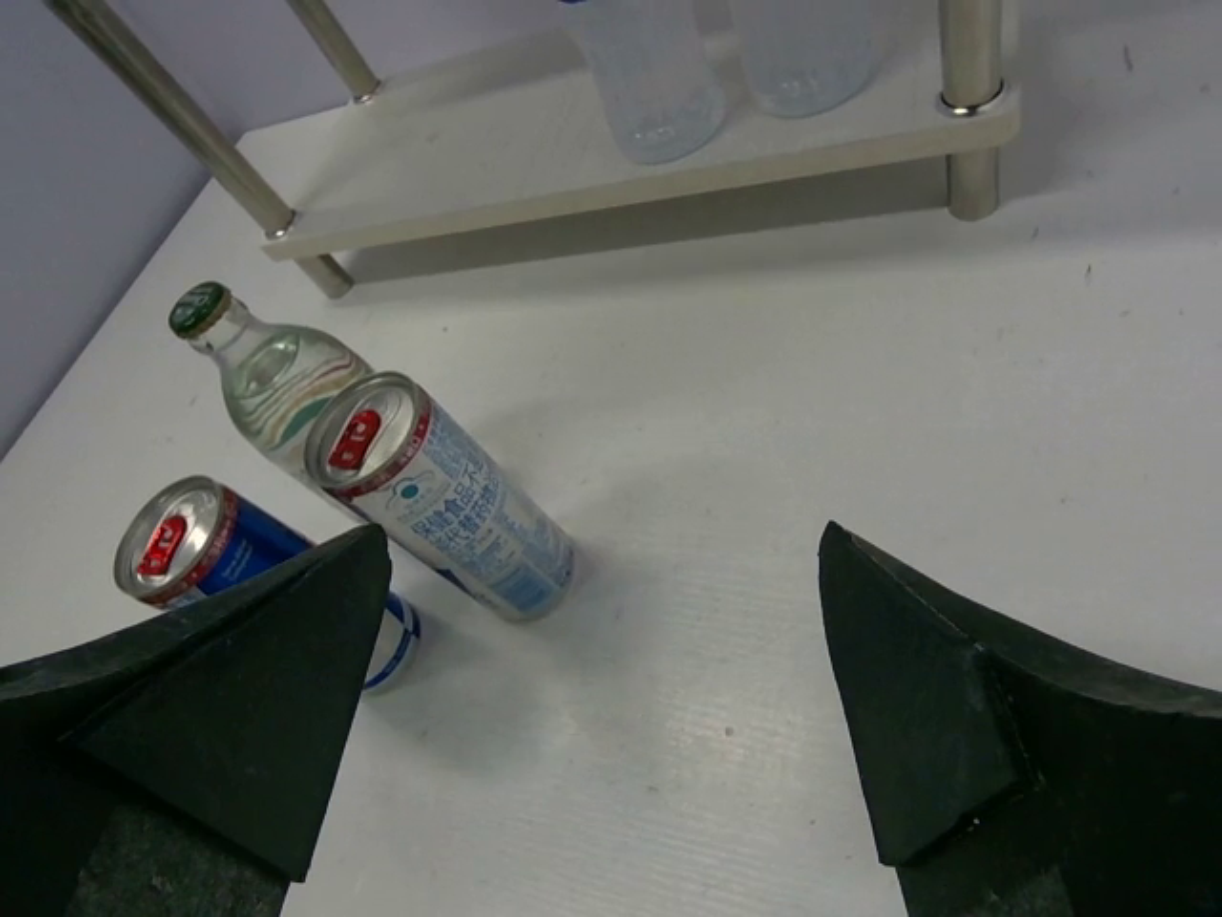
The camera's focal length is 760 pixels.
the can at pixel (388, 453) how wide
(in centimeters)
4.9 cm

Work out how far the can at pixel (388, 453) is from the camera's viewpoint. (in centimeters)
26.5 cm

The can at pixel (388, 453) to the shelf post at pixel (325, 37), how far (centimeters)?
47.9 cm

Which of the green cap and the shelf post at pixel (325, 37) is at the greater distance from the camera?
The shelf post

